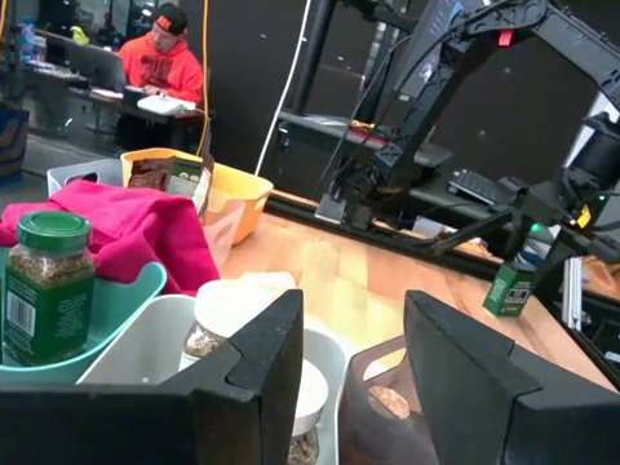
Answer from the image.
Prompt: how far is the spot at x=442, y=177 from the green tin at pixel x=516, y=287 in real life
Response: about 28.5 in

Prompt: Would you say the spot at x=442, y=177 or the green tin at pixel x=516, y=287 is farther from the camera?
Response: the spot at x=442, y=177

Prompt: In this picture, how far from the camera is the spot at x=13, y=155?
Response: about 113.7 in

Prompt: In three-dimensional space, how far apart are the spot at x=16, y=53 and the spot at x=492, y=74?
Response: about 119.6 in

